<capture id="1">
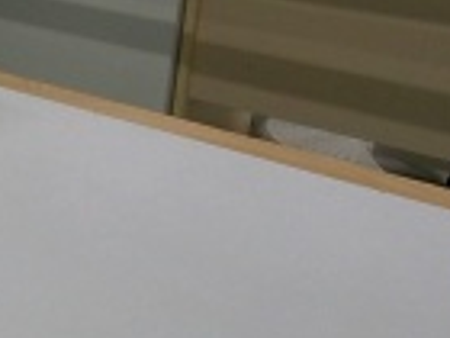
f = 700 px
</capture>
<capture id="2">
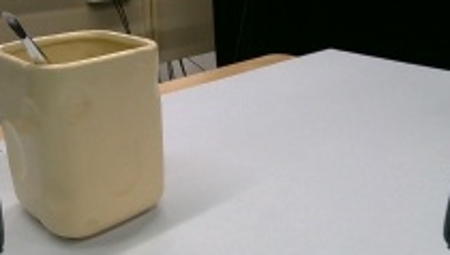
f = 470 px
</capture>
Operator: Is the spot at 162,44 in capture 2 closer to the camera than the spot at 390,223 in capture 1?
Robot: No.
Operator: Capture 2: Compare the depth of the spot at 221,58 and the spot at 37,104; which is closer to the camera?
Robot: spot at 37,104
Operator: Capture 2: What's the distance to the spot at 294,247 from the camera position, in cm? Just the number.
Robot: 27.5
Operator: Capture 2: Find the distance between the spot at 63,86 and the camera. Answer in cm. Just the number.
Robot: 22.8
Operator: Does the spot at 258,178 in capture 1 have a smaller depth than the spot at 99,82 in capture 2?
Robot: No.
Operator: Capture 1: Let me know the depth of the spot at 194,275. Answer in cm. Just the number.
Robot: 31.2
